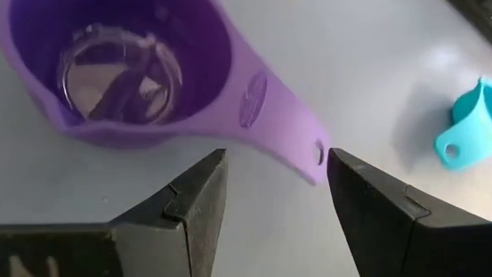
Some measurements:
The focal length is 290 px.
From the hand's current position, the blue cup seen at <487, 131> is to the right.
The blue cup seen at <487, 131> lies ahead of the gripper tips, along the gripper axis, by 10.4 cm.
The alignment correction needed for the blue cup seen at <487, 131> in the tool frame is 16.2 cm right and 3.0 cm down.
